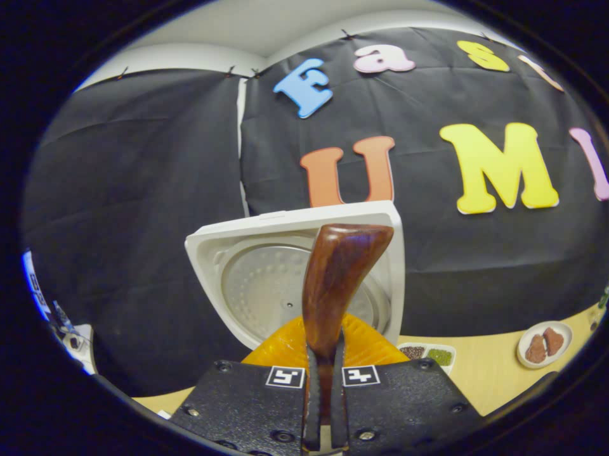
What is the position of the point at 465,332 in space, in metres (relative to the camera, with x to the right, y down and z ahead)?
(0.456, 0.344, 0.368)

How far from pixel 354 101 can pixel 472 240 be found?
0.568m

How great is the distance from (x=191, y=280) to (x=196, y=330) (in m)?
0.211

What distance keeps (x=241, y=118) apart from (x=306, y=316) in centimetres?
90.7

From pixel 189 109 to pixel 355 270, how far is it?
923 millimetres

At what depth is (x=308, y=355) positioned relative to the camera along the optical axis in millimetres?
80

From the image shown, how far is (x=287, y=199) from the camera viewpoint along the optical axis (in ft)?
2.114

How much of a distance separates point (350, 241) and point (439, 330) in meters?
0.601

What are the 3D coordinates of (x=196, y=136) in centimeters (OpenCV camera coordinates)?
(-41.7, -39.5, 62.2)

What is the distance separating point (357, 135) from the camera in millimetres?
518

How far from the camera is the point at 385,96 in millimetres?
452

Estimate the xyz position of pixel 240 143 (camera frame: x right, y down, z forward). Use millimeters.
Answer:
(-265, -386, 728)

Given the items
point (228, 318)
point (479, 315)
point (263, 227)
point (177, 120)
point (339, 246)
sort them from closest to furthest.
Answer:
1. point (339, 246)
2. point (263, 227)
3. point (228, 318)
4. point (479, 315)
5. point (177, 120)

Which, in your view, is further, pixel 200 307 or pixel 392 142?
pixel 200 307

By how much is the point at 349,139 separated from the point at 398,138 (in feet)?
0.468

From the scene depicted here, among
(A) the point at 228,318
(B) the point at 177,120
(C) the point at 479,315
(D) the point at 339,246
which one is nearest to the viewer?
(D) the point at 339,246

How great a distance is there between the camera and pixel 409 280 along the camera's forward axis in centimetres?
46.8

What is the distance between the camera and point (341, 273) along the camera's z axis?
0.240ft

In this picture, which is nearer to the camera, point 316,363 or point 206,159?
point 316,363

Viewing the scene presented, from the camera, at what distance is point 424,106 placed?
399 millimetres

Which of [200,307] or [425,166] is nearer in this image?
[425,166]

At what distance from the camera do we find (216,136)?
66.7cm

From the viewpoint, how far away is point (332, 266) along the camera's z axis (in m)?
0.072
